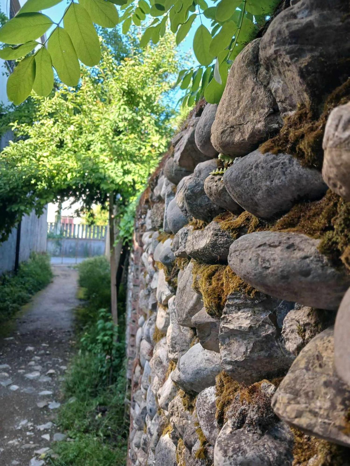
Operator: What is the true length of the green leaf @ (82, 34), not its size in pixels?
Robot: 4.2 cm
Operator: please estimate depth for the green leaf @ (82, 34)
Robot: 33.9 cm
